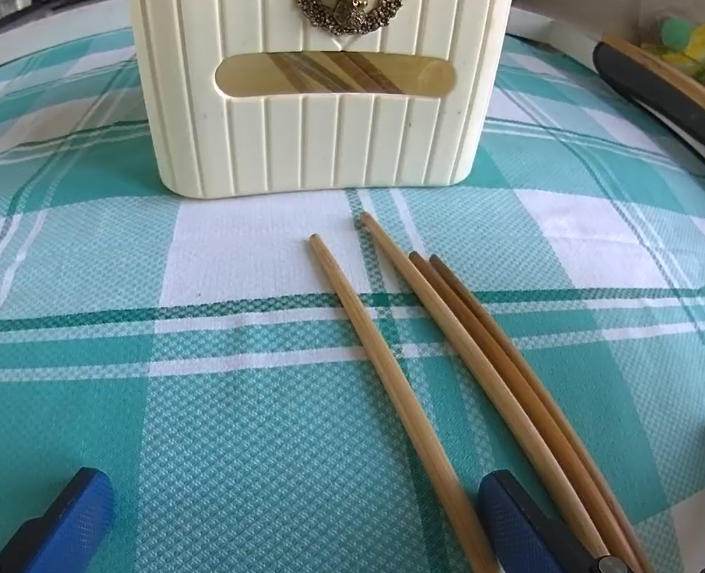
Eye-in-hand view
Question: Which of the spot at 229,550 or the spot at 428,318 is the shorter distance from the camera?
Answer: The spot at 229,550.

Question: Farther one, the spot at 1,271 or the spot at 636,532?
Answer: The spot at 1,271.

Question: Let me know the depth of the spot at 321,273.
Answer: Around 15.7 centimeters.

Question: Ranking the spot at 344,169 and the spot at 88,534 by distance from the camera, which comes out farther?
Answer: The spot at 344,169.

Question: Kindly provide the distance between the spot at 636,532 and the spot at 229,550.
Answer: Around 12.4 centimeters.

